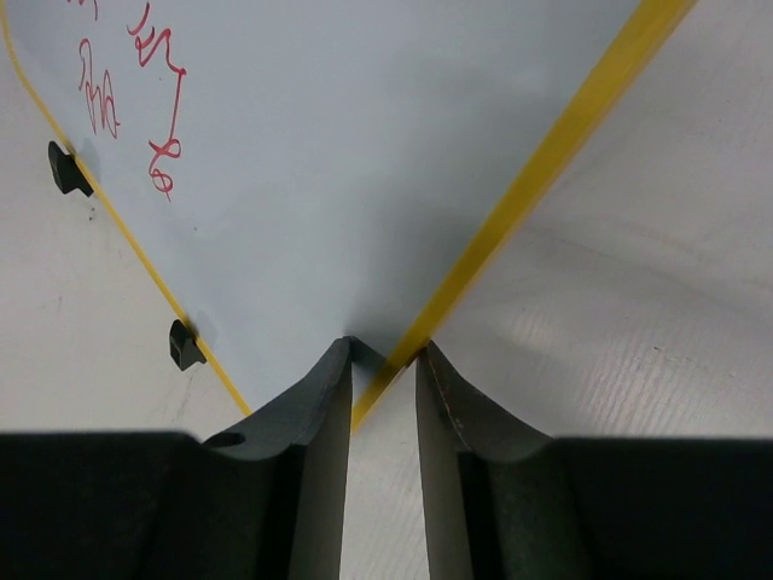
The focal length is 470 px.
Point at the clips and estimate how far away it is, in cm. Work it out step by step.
Location: (185, 344)
Edges: (171, 328), (192, 364)
Apparent size = sqrt((192 - 171)^2 + (364 - 328)^2) = 42 px
Physical size ≈ 2.2 cm
Distance = focal length * physical size / apparent size = 470 * 2.2 / 42 = 24.6 cm
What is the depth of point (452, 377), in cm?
11.0
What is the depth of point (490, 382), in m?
0.220
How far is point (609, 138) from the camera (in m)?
0.211
